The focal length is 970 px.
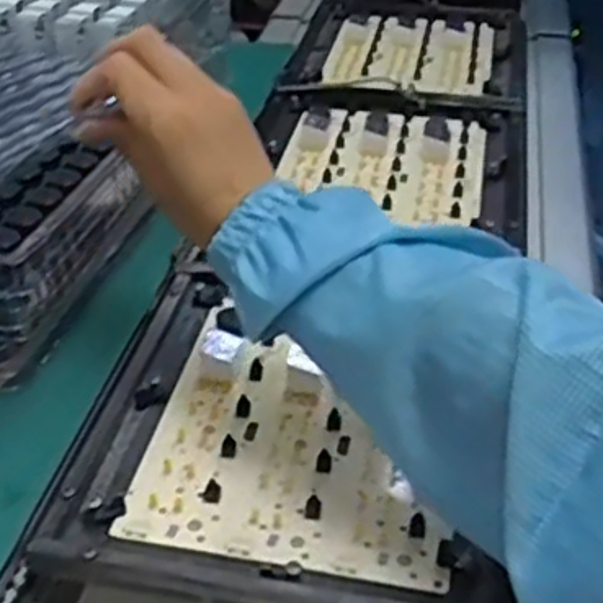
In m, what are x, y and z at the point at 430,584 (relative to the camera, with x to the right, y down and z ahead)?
(0.061, 0.135, 0.465)

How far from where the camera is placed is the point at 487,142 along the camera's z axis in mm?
854

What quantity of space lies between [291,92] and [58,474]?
520 mm

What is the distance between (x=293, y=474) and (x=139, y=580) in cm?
10.2

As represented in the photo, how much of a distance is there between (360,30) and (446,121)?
0.243m

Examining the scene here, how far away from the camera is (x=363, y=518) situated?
19.61 inches

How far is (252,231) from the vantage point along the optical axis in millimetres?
460

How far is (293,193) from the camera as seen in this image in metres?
0.473

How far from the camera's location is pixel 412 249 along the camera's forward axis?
0.431m

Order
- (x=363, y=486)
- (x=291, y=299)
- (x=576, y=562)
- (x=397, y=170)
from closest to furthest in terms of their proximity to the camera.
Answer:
(x=576, y=562) → (x=291, y=299) → (x=363, y=486) → (x=397, y=170)

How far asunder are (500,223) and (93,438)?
360 mm

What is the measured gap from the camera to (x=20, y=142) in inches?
18.67

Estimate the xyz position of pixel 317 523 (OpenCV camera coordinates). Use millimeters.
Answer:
(8, 112, 491)

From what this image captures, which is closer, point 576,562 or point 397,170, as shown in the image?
point 576,562

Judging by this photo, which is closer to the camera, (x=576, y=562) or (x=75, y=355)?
(x=576, y=562)

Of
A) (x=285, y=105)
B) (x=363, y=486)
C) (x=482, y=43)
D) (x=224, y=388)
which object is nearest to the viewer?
(x=363, y=486)

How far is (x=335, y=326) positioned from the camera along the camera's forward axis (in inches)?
16.90

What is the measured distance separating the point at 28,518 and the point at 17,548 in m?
0.017

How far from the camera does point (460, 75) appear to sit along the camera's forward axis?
963 mm

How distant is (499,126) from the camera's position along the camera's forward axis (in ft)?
2.877

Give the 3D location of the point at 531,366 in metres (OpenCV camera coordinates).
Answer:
(0.083, 0.024, 0.354)

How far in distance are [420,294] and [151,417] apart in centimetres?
21.5

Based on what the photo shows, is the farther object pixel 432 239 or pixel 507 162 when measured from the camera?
pixel 507 162
